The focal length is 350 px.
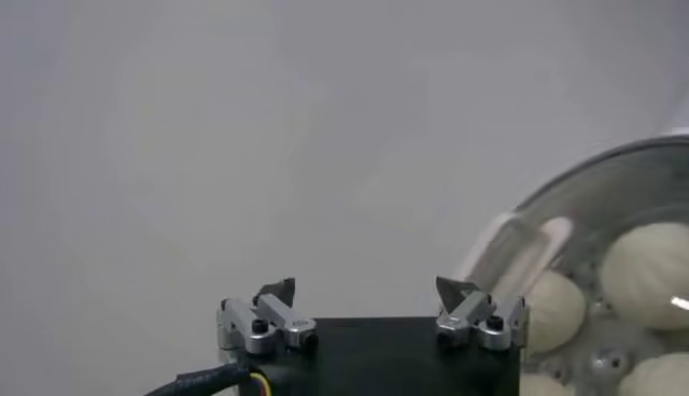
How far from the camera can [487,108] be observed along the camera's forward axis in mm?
595

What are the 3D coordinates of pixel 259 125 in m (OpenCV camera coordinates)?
(-0.145, -0.125, 0.584)

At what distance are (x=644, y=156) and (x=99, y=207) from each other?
2.336 ft

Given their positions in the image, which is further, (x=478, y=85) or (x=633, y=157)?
(x=478, y=85)

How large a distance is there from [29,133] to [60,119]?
5.4 centimetres

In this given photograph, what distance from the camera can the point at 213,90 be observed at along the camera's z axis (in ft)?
1.904

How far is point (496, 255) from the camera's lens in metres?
0.366

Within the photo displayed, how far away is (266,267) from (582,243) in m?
0.446

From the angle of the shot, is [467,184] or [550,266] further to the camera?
[467,184]

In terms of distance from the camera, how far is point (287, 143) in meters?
0.586

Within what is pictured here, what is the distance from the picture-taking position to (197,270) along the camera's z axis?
0.585 meters

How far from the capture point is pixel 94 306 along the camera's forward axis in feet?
1.906

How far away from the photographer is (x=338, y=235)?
1.937ft

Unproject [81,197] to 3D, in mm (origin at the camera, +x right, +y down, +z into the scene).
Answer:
(-439, -6, 576)

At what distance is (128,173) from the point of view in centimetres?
57.8

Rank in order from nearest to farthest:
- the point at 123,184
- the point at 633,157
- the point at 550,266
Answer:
the point at 633,157, the point at 550,266, the point at 123,184

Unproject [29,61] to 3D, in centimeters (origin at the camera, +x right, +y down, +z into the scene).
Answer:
(-51.1, -22.3, 56.2)

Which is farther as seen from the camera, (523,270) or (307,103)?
(307,103)

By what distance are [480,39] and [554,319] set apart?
0.474m

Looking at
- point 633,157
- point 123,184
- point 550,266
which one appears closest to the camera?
point 633,157

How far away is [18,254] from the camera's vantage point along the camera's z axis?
1.888 feet

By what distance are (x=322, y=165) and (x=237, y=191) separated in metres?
0.147

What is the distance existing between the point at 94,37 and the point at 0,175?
0.891 feet
